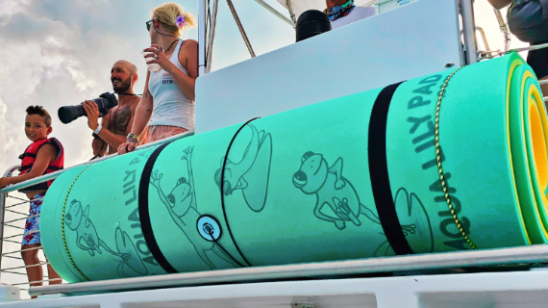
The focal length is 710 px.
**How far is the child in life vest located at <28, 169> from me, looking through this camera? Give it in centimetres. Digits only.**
473.0

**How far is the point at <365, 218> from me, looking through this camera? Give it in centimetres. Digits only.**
232.4

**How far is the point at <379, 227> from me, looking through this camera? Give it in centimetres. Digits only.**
231.3

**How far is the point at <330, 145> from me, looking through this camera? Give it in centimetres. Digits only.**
237.2

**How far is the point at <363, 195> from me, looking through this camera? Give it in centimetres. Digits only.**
231.2

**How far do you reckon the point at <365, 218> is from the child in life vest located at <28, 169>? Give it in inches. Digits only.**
117.9

